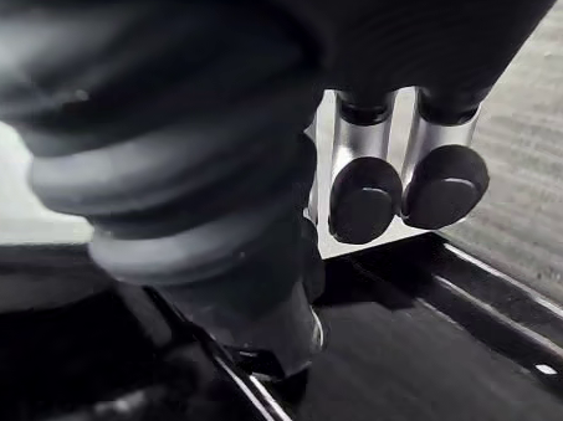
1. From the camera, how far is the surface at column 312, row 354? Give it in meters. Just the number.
0.124
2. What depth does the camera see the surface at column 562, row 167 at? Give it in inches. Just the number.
18.7
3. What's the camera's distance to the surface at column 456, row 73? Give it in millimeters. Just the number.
89
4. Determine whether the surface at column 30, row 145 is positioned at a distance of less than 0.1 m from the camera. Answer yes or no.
yes
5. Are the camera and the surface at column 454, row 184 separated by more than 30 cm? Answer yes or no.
no
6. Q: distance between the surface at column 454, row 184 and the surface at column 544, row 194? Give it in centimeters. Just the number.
45.5
